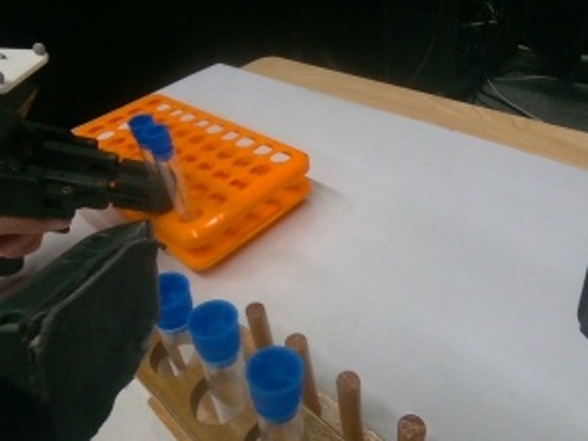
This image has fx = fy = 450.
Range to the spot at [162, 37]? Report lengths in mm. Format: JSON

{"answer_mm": 1281}

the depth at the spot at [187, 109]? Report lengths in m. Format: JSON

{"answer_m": 0.457}

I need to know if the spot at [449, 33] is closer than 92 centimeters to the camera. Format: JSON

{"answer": false}

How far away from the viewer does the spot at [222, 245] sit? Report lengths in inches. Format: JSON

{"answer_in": 13.0}

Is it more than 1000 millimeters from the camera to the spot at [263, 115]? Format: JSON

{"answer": false}

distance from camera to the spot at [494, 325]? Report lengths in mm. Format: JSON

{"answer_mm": 267}

